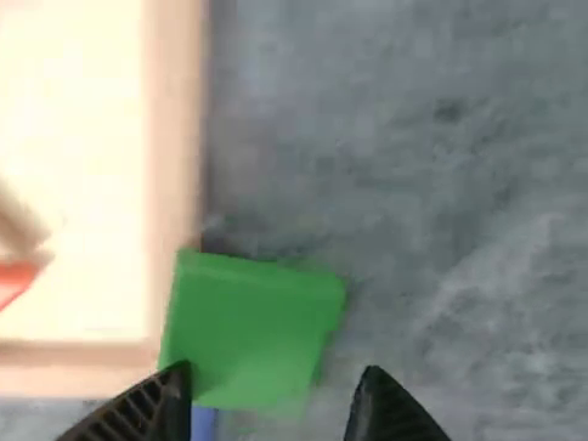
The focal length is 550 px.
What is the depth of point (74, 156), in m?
0.115
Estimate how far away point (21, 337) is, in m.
0.139
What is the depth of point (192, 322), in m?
0.124
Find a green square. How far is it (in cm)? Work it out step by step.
Location: (252, 322)
Edge pixels: (167, 321), (322, 349)
Span in pixels = √((322 - 167)² + (349 - 321)²) = 158 px
Physical span ≈ 3.6 cm
Depth = focal length · physical span / span in pixels = 550 · 3.6 / 158 = 12.5 cm
